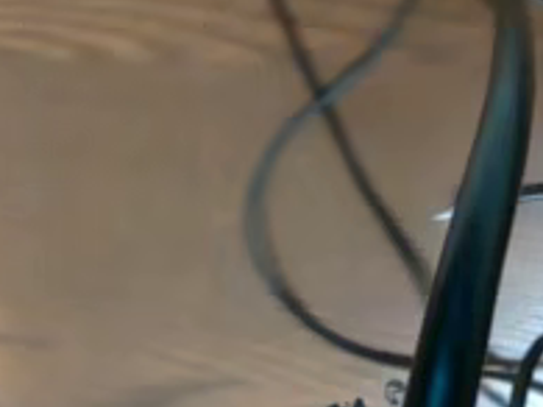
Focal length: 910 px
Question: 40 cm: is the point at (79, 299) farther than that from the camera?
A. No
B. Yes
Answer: B

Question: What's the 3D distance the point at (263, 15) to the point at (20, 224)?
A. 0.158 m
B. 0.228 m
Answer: B

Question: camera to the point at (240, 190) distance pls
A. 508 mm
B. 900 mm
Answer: A

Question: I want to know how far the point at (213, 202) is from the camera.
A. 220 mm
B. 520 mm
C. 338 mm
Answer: B

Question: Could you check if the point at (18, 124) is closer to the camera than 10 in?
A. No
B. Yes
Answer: A

